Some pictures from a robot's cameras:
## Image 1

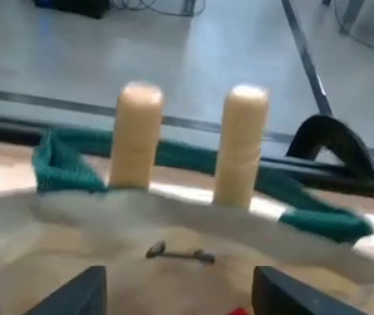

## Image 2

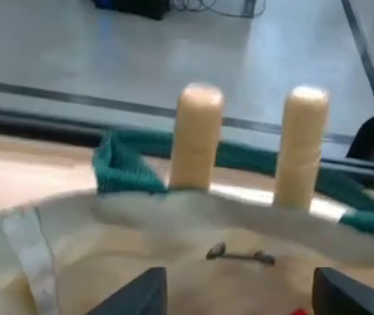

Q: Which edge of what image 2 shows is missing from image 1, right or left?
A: left
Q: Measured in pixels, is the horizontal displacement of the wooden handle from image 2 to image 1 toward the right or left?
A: left
